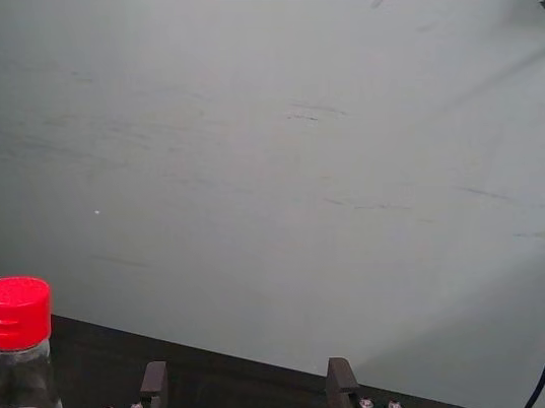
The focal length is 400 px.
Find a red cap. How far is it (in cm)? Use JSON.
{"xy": [13, 303], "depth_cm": 16.5}
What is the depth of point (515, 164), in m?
0.621
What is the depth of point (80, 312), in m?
0.830
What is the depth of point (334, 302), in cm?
73.1
